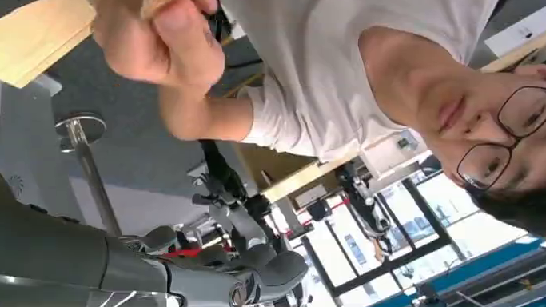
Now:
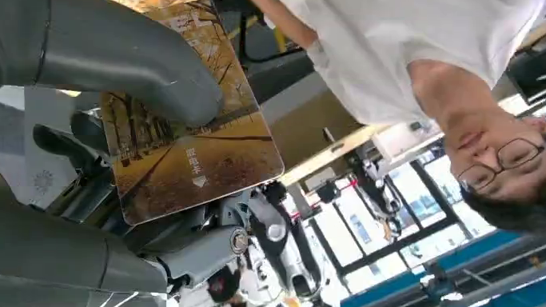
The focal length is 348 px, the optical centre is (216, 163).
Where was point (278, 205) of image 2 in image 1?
[261, 219]
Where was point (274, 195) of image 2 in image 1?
[256, 208]
